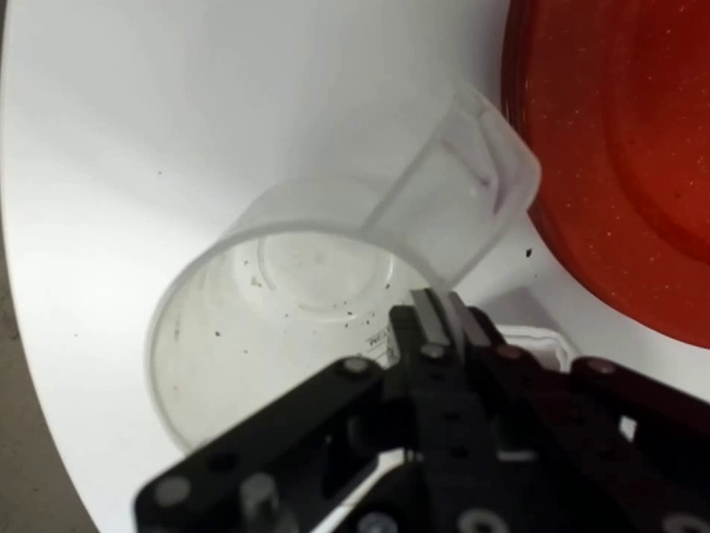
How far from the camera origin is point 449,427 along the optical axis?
96mm

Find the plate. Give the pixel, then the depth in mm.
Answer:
[660, 245], 235 mm

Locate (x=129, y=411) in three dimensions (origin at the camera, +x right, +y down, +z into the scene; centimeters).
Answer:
(-12.3, 7.9, 29.2)

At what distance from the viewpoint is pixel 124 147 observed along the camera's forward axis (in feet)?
0.79

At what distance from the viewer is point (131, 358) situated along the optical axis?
11.00 inches

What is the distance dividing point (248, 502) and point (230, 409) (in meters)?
0.11

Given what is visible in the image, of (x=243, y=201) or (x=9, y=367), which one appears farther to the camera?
(x=9, y=367)

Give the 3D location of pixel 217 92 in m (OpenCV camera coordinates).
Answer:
(-0.059, -0.075, 0.232)

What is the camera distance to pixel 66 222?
0.826 feet

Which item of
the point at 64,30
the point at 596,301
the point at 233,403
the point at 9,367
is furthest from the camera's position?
the point at 9,367

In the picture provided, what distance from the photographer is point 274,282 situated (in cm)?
22.4

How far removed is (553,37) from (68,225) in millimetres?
223

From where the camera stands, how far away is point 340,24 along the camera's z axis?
223 millimetres

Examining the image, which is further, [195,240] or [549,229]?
[195,240]

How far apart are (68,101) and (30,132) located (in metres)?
0.02

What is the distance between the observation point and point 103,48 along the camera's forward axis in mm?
224

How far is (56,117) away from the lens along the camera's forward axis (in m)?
0.23

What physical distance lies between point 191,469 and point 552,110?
181mm
